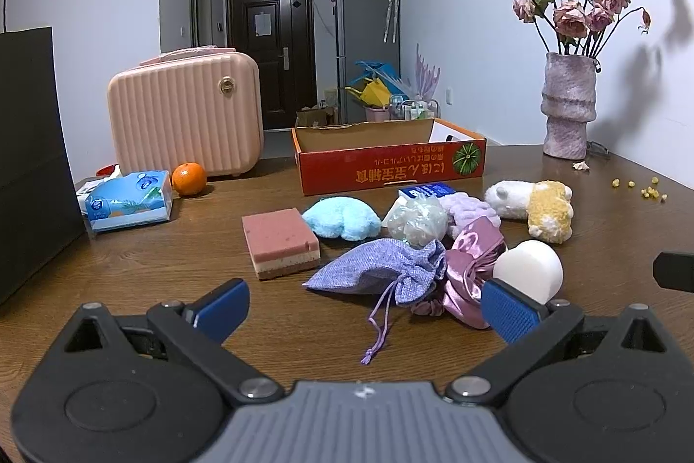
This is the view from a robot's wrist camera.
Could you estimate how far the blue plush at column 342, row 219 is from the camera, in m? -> Roughly 0.42 metres
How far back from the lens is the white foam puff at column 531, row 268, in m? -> Roughly 0.28 metres
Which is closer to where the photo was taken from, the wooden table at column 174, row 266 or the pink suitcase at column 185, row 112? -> The wooden table
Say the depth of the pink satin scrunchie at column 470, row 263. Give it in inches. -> Roughly 11 inches
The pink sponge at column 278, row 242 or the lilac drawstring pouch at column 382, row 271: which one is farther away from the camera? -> The pink sponge
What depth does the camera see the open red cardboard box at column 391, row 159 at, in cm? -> Roughly 59 centimetres
